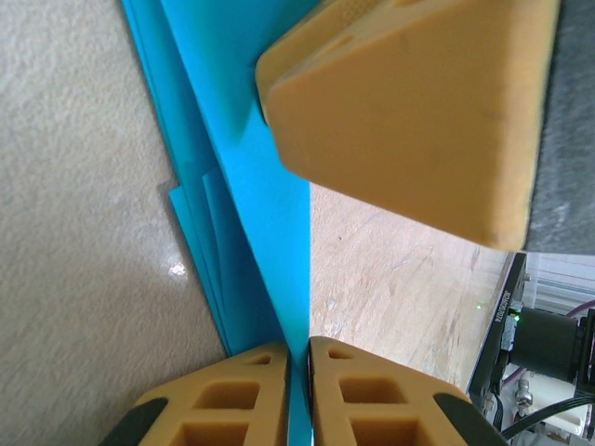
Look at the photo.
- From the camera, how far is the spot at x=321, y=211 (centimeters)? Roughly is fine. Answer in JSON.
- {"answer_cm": 11}
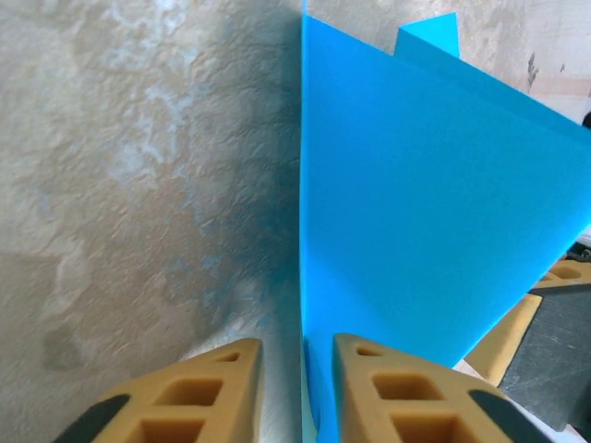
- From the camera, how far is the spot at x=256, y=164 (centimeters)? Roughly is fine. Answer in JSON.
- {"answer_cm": 9}
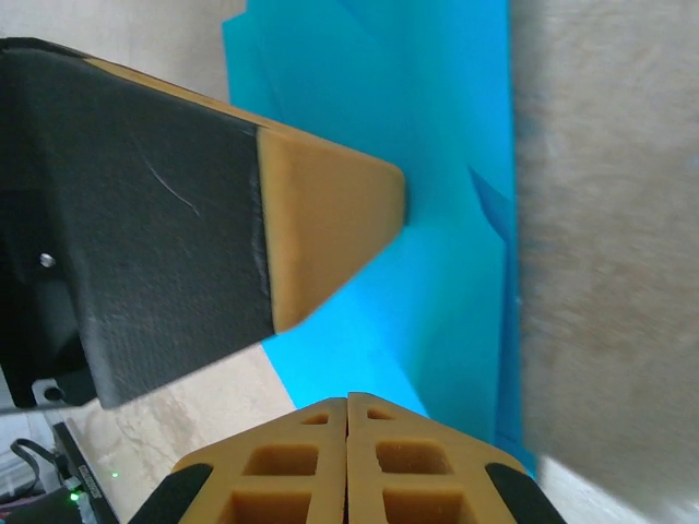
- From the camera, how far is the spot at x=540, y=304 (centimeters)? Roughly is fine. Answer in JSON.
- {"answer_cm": 8}
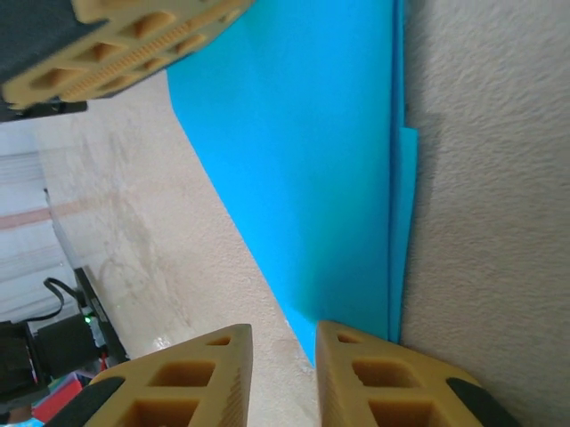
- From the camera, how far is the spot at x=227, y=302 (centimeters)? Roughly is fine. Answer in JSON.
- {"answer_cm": 14}
